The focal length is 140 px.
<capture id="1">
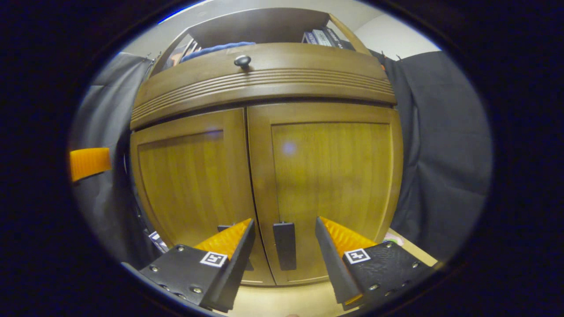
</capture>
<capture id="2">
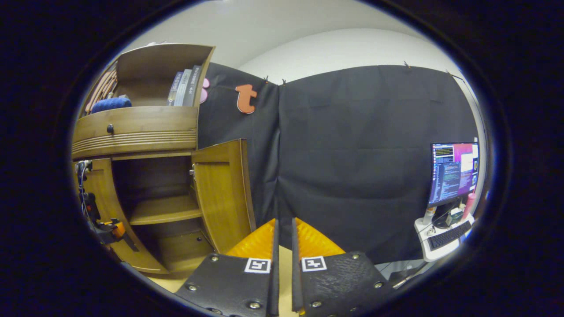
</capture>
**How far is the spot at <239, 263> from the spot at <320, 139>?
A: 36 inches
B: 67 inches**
A

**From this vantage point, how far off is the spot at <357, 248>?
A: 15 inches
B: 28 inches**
B

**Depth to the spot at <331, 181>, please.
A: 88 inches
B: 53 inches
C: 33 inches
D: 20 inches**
C

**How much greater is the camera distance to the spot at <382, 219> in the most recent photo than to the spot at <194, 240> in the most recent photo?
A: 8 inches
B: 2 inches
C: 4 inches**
C

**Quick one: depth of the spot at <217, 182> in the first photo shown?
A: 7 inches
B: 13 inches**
A

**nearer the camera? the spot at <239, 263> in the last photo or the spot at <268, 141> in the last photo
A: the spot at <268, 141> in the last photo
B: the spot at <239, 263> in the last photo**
B

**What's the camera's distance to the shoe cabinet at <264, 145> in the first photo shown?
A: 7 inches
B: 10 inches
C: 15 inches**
A

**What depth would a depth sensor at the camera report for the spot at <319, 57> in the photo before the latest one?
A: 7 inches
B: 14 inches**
A

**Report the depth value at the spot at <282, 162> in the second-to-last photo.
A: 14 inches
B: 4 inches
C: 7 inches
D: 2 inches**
C

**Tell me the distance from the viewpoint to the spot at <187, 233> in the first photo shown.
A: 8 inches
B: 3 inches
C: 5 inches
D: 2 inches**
A

